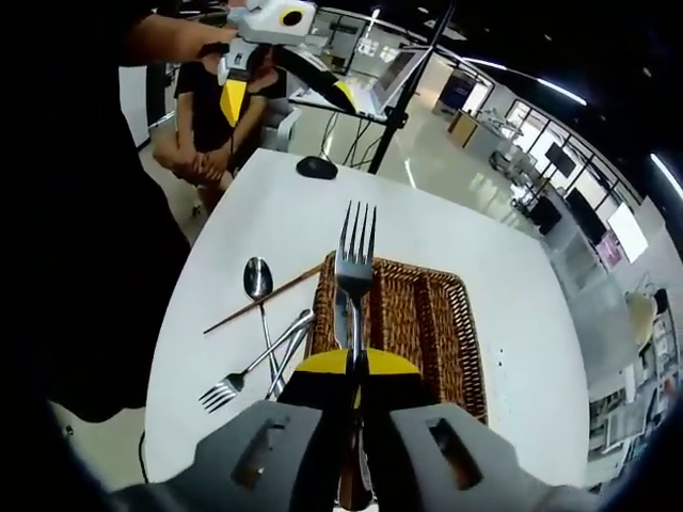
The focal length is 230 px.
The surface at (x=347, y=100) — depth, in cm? Roughly 23.3 cm
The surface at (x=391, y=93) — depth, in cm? Roughly 48.5 cm
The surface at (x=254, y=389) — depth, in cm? Roughly 21.6 cm
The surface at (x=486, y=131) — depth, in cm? Roughly 376.6 cm
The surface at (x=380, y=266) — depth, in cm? Roughly 34.9 cm
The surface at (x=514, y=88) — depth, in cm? Roughly 368.3 cm
